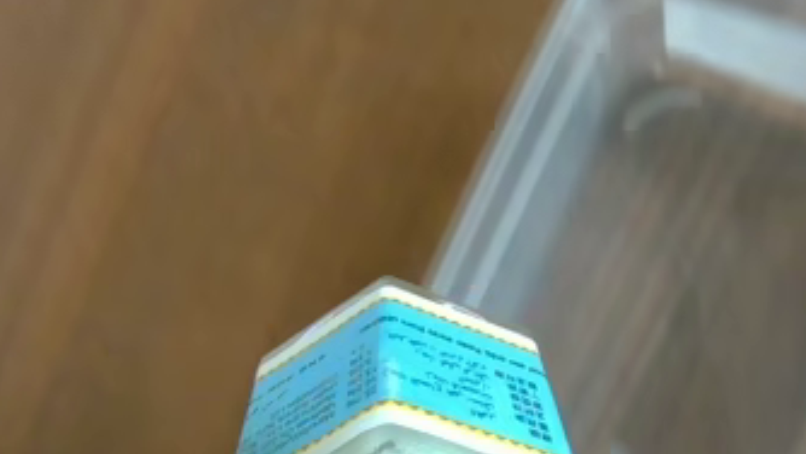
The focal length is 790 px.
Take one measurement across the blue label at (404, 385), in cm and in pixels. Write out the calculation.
Actual span: about 3.8 cm
Edges: (252, 399), (542, 374)
Span in the image = sqrt((542 - 252)^2 + (399 - 374)^2) = 291 px
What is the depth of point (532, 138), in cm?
24.6
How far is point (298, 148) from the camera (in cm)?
37.4
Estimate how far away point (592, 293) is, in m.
0.320
